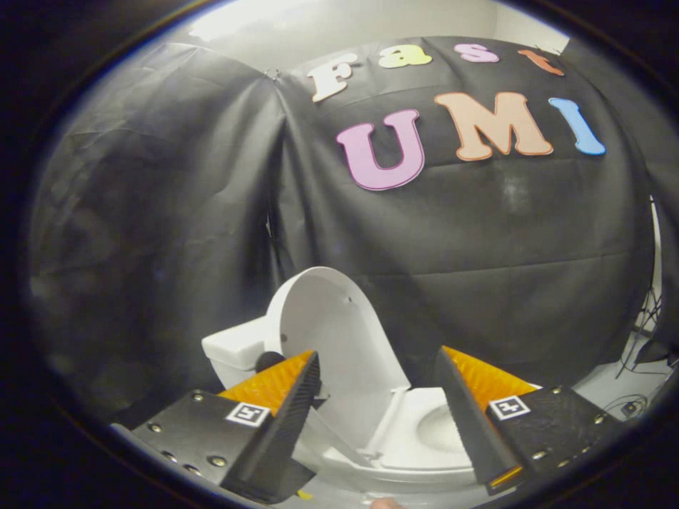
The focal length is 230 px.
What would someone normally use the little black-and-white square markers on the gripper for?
Visual tracking by a camera
The lid at (335, 335) — depth? Tell me briefly.
420 mm.
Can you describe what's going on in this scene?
A gripper with two black and orange jaws is positioned in front of a white toilet with its lid raised. Behind it hangs a black cloth-like backdrop with colourful letters spelling "Fast UMI".
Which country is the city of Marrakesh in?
Marrakesh is in Morocco.
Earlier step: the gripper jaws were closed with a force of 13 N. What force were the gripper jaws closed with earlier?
13 N
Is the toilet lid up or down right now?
The toilet lid is up.
